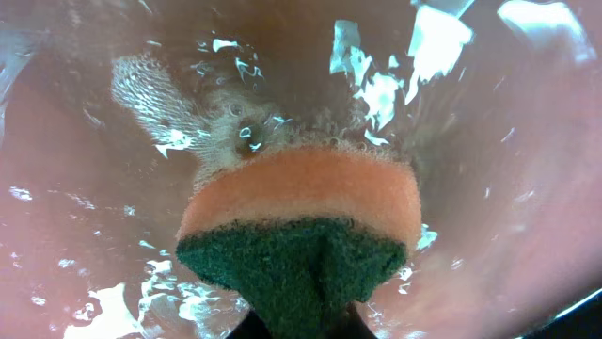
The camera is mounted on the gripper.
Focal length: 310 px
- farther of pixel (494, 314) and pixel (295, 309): pixel (494, 314)
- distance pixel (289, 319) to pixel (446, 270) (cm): 6
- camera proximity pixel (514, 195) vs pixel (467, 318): pixel (514, 195)
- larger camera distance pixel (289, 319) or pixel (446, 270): pixel (446, 270)
